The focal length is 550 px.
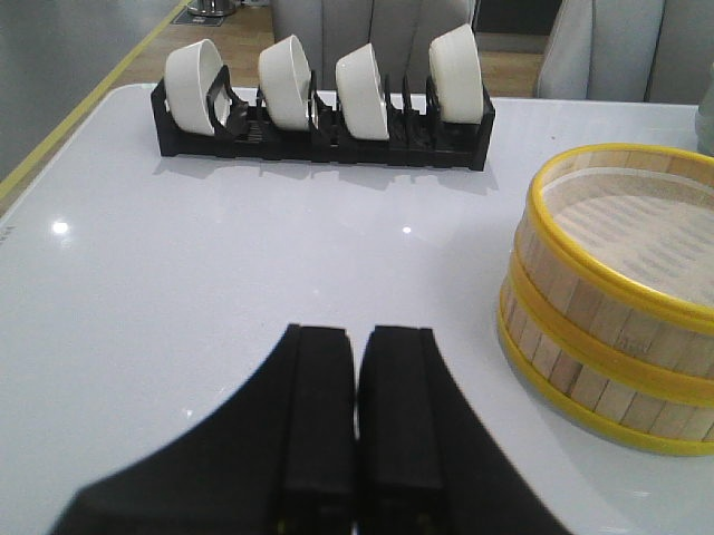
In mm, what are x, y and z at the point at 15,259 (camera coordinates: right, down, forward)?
(-320, 15, 515)

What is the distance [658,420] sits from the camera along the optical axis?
371 millimetres

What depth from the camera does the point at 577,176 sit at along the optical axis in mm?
473

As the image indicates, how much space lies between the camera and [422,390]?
3.69 inches

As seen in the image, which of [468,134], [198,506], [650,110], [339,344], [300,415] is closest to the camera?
[198,506]

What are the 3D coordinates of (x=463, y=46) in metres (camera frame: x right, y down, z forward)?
(0.121, -0.225, 0.630)

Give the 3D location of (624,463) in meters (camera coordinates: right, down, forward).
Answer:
(0.183, 0.152, 0.380)

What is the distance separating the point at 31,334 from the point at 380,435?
0.451m

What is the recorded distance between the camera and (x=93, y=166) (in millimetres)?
650

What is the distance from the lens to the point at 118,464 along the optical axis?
362 mm

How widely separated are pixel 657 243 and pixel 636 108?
1.737ft

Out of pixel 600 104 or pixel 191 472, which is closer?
pixel 191 472

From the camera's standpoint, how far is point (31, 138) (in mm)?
2272

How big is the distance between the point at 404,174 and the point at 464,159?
0.257ft

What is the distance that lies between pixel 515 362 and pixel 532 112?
0.515 meters

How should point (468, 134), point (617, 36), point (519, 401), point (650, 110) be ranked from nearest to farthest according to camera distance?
point (519, 401) < point (468, 134) < point (650, 110) < point (617, 36)

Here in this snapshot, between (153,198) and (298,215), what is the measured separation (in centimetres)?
16.2

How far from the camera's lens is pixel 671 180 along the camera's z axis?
48.5cm

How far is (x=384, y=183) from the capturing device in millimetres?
656

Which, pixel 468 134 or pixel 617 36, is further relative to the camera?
pixel 617 36

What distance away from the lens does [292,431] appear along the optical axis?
0.270 feet

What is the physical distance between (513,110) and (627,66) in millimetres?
336
